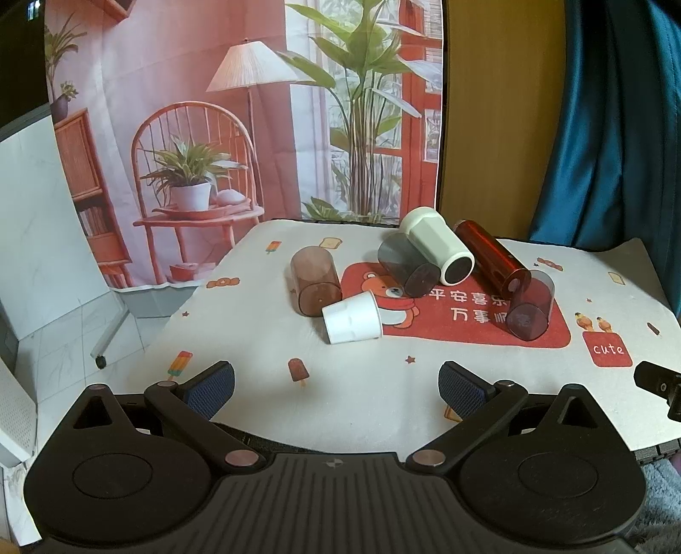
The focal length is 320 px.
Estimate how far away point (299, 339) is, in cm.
41.7
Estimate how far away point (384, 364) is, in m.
0.378
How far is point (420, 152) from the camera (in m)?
0.758
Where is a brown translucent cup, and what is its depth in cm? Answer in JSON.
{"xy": [313, 270], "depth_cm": 44.3}
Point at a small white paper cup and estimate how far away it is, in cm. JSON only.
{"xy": [353, 318], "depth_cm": 38.0}
